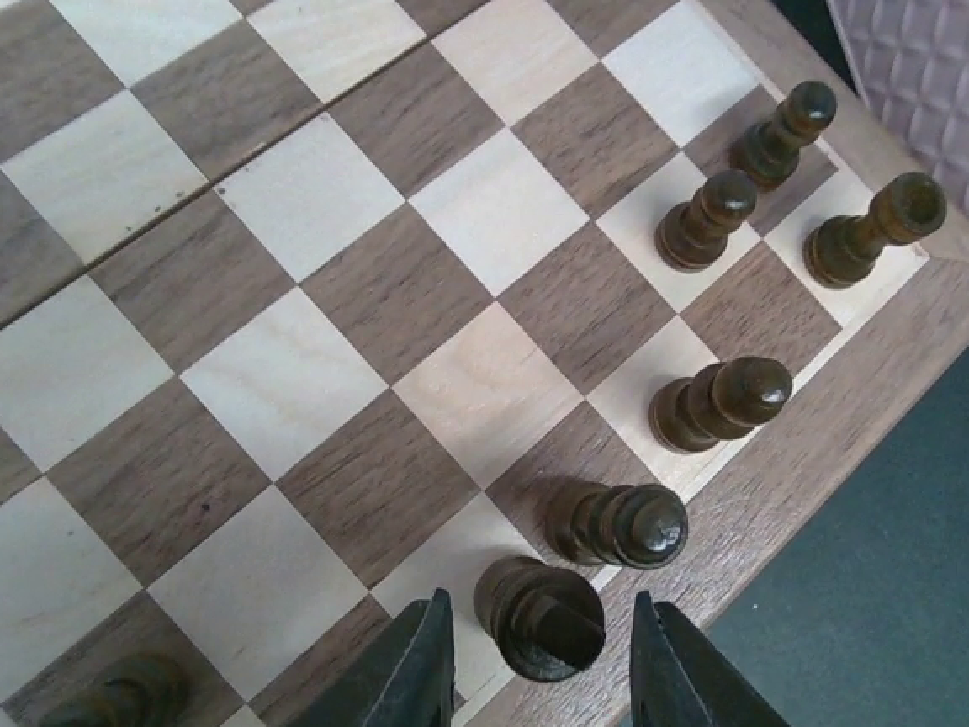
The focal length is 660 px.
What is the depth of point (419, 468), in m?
0.139
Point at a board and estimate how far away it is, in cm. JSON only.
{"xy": [312, 396], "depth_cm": 13.8}
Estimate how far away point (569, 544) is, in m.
0.130
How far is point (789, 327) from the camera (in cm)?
15.9
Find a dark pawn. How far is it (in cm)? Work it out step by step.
Pixel: (730, 396)
Endpoints: (705, 367), (737, 437)
Span in the image = √((737 - 705)² + (437 - 367)²) = 77 px
Physical span ≈ 1.4 cm
Distance = focal length · physical span / span in the image = 660 · 1.4 / 77 = 12.0 cm
